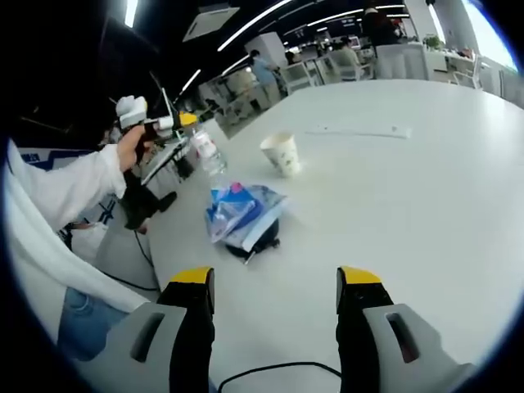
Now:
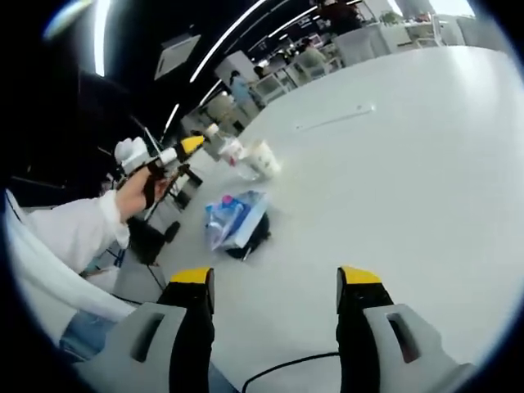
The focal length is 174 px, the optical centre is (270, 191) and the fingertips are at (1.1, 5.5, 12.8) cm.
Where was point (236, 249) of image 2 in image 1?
[240, 249]
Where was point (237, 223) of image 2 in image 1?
[245, 220]
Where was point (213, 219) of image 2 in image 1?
[220, 210]
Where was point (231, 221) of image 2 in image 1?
[239, 216]
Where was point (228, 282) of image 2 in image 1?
[227, 280]
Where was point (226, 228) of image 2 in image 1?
[232, 223]
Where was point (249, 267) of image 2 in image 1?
[251, 270]
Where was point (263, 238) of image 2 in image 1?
[270, 243]
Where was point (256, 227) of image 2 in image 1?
[266, 230]
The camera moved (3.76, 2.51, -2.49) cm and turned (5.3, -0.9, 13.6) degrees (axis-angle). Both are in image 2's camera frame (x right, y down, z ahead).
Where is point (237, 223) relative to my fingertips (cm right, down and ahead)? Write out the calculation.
In image 1: (245, 220)
Lens distortion: small
Without the rotation = (245, 220) rotated by (-5.3, 0.9, -13.6) degrees = (257, 242)
Shift in x = 257 - 237 = 20 px
Pixels from centre = 257 - 270 = -13 px
Depth = (focal length × move right - pixels from centre × move ahead) / shift = (174 × 3.76 - (-13) × (-2.49)) / 20 = (654.24 - 32.37) / 20 = 621.87 / 20 = 31.1 cm
Right of the camera ≈ -6.1 cm
Down from the camera ≈ 5.7 cm
From the fingertips = (right, down, depth) - fingertips = (-6.1, 5.7, 31.1) - (1.1, 5.5, 12.8) = (-7.2, 0.2, 18.3) cm
Between the fingers? no
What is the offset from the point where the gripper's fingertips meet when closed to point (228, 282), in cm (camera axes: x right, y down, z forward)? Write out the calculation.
In image 1: (227, 280)
Lens distortion: large, but it has little effect on this depth
Without the rotation = (227, 280) rotated by (-5.3, 0.9, -13.6) degrees = (253, 309)
Shift in y = 309 - 282 = 27 px
Pixels from centre = 309 - 191 = 118 px
Depth = (focal length × move down - pixels from centre × move ahead) / shift = (174 × 2.51 - 118 × (-2.49)) / 27 = (436.74 - (-293.82)) / 27 = 730.56 / 27 = 27.1 cm
Right of the camera ≈ -7.6 cm
Down from the camera ≈ 16.0 cm
From the fingertips = (right, down, depth) - fingertips = (-7.6, 16.0, 27.1) - (1.1, 5.5, 12.8) = (-8.7, 10.5, 14.3) cm
Between the fingers? no
